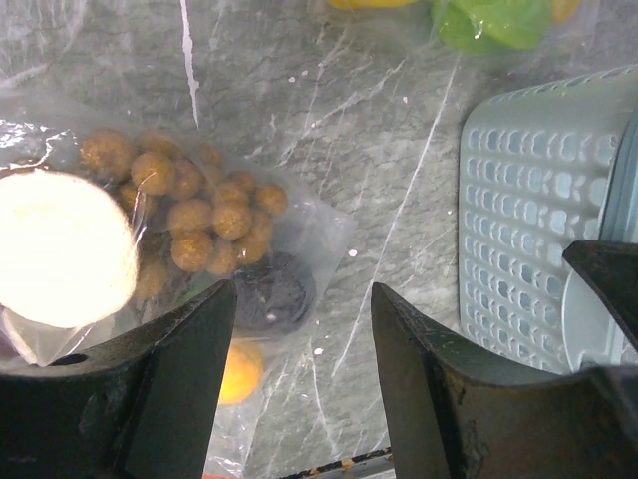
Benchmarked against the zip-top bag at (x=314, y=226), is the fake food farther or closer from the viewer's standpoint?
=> Closer
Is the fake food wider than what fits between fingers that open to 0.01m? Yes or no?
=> Yes
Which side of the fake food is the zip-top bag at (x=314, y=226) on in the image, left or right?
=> Right
